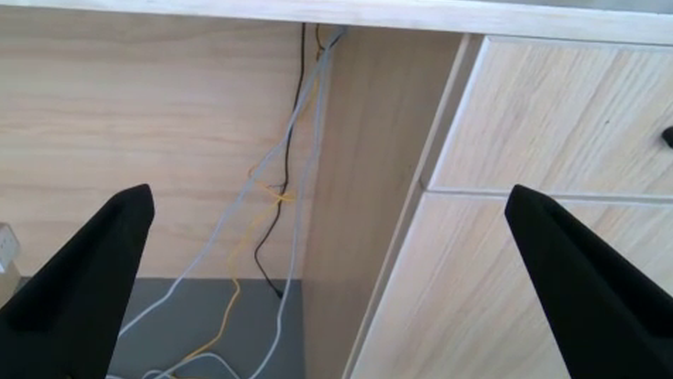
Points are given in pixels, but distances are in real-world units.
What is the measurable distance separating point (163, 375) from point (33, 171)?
0.507m

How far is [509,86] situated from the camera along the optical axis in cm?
33.0

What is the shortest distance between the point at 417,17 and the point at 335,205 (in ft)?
1.466

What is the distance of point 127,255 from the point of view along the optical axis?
4.28 inches

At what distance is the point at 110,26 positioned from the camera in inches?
27.94

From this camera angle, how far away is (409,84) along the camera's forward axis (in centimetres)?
40.2

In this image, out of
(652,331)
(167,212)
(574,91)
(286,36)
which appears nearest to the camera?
(652,331)

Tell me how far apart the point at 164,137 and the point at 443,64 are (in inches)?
25.98

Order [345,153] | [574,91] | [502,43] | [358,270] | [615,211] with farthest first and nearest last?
[345,153], [358,270], [615,211], [574,91], [502,43]

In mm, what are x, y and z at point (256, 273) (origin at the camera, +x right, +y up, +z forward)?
(-205, -214, 1148)

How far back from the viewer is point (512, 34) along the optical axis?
0.300 metres

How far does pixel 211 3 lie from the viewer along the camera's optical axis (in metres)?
0.262

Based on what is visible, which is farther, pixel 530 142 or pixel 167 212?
pixel 167 212

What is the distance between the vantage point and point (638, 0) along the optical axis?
1.005 feet

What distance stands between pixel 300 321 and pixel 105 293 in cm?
104.4

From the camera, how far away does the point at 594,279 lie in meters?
0.098

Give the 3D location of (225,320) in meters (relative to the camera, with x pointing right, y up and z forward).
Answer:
(-0.267, -0.313, 1.069)

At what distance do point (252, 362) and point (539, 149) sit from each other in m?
0.845

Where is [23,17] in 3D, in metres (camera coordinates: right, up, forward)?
(-0.483, 0.265, 0.690)

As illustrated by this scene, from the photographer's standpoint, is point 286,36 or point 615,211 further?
point 286,36

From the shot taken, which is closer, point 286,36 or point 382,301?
point 382,301

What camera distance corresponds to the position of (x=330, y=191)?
0.772 meters

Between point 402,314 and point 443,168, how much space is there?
0.185 meters
